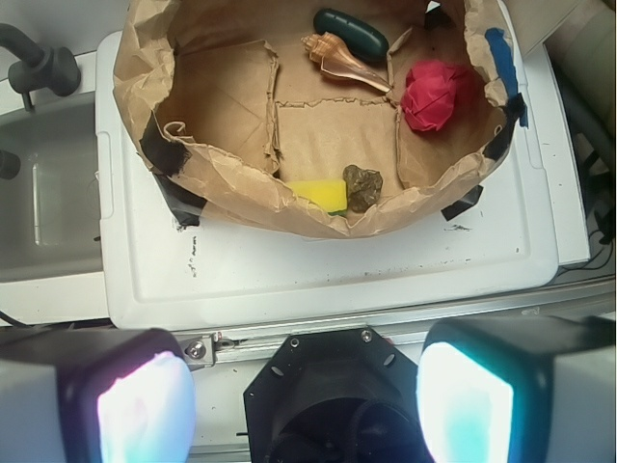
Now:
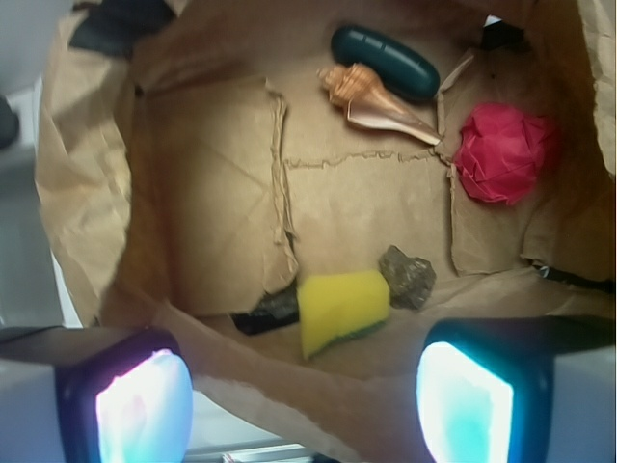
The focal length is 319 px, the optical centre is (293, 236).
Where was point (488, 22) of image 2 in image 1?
[428, 9]
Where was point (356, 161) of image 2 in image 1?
[328, 103]
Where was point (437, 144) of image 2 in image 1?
[387, 91]
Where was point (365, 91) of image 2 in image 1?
[334, 50]
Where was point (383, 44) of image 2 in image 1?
[347, 21]
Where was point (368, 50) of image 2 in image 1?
[337, 25]
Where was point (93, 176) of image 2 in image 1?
[152, 63]
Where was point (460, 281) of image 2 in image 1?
[404, 191]
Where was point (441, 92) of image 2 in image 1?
[389, 53]
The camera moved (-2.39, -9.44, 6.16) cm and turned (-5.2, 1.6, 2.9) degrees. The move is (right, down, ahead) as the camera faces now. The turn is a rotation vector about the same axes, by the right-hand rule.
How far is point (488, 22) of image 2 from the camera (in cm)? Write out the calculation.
Match in image 1: (428, 9)
Lens distortion: too large to triangulate
Estimated depth ≈ 19.0 cm
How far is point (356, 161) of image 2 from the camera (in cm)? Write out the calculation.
Match in image 1: (328, 103)
Lens distortion: small
Corrected for the turn = (328, 103) rotated by (5.2, -1.6, -2.9) degrees = (313, 66)
Disparity in y = 66 − 161 = -95 px
Pixels from centre = 66 − 236 = -170 px
Depth = (focal length × move down − pixels from centre × move ahead) / disparity = (319 × (-9.44) − (-170) × 6.16) / (-95) = (-3011.36 − (-1047.2)) / (-95) = -1964.16 / (-95) = 20.7 cm
